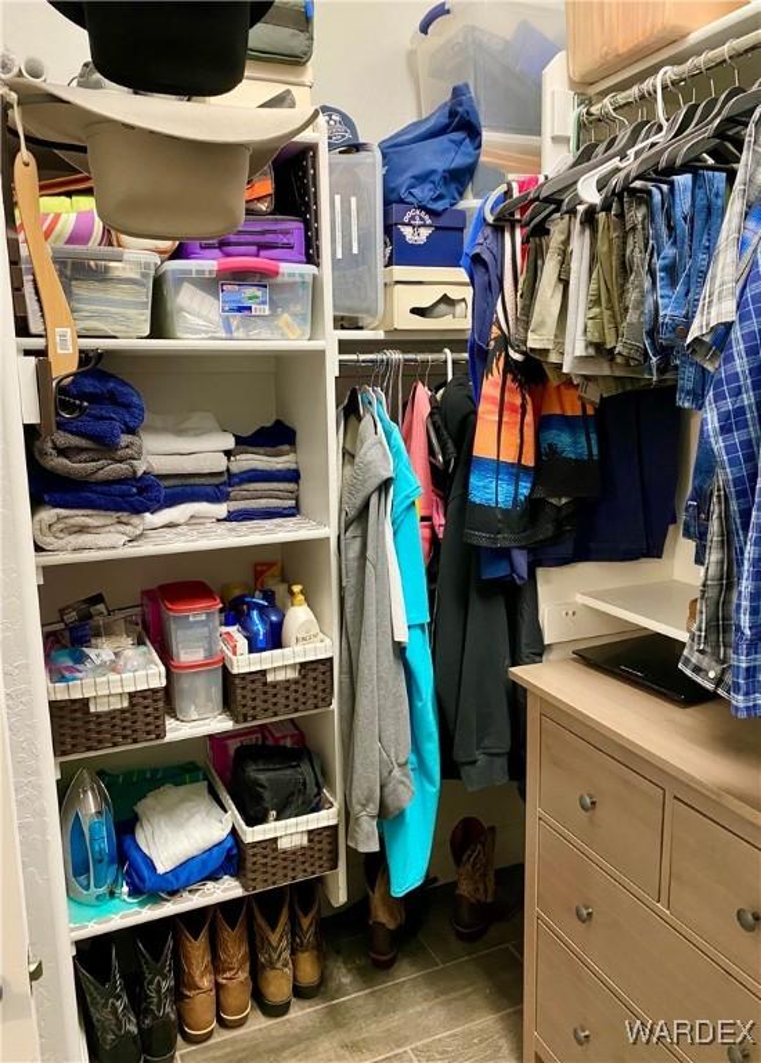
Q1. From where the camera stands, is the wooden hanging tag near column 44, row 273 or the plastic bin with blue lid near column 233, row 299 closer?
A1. wooden hanging tag

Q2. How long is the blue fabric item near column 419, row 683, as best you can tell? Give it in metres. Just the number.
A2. 0.99

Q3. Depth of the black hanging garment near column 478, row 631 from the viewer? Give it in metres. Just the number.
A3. 2.54

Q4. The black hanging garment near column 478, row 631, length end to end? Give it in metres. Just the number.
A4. 0.84

